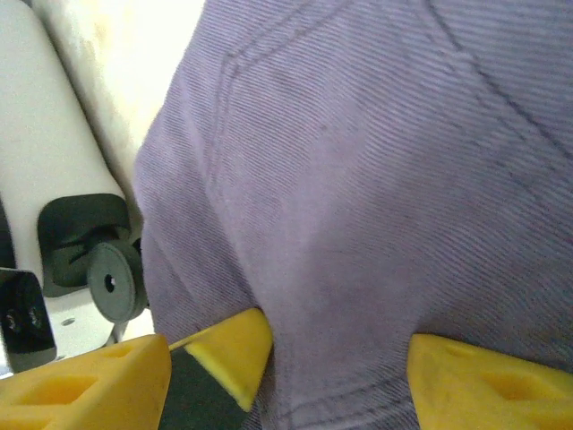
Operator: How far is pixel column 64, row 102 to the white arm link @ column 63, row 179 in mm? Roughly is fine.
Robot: They're about 93 mm apart.
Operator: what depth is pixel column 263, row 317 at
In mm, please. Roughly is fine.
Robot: 151 mm from the camera.
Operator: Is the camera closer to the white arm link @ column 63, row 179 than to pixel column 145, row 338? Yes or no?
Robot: no
